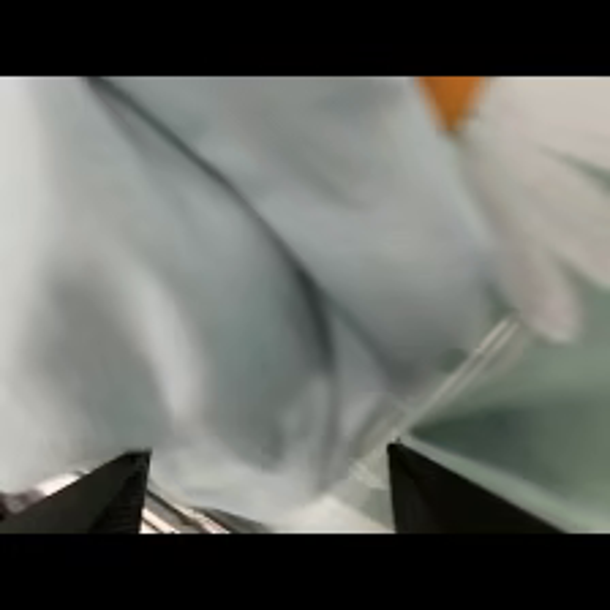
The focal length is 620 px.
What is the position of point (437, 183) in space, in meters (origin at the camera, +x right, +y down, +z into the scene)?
(0.035, -0.031, 0.125)

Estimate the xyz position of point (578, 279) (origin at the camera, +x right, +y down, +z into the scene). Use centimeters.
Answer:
(5.8, -1.1, 11.6)

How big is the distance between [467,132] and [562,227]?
24 millimetres

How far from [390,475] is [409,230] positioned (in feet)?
0.283

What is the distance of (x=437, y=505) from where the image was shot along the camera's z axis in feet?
0.514

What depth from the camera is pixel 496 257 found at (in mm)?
126

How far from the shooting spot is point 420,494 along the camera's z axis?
0.544ft

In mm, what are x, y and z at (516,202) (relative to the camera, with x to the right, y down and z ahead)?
(47, -25, 116)

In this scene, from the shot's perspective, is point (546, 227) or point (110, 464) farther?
point (110, 464)

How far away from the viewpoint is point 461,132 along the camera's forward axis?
0.116 meters

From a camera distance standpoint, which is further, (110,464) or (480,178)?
(110,464)

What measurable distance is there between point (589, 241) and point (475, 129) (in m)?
0.029

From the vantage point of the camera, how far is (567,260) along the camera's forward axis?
11.6 cm

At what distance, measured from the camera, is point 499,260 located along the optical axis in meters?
0.126

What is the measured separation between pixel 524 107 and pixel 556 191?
0.052 ft

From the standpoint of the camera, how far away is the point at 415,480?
0.556ft

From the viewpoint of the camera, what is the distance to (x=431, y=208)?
0.424 feet

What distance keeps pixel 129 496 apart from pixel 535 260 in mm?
118

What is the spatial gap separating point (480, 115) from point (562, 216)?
2.3cm

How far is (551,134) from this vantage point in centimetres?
10.6

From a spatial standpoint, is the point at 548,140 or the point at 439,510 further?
the point at 439,510
